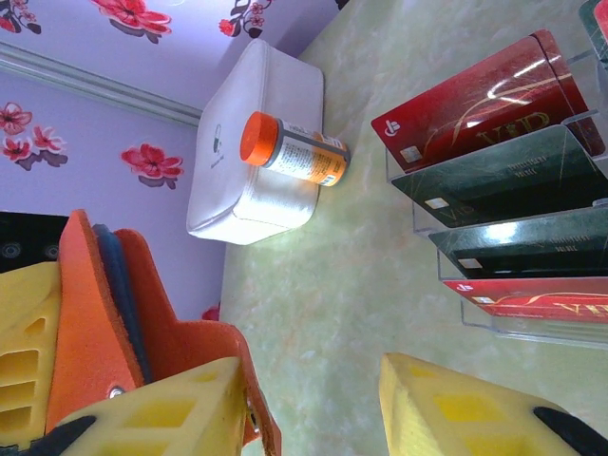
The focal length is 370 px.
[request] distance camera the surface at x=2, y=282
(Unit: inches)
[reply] 4.5
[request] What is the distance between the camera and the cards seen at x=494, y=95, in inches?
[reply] 5.9
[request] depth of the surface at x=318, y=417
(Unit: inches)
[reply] 14.7
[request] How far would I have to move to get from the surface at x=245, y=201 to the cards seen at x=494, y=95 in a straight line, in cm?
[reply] 30.1
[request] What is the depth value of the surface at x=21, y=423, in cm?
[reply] 12.4
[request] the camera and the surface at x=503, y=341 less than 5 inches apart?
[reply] Nope
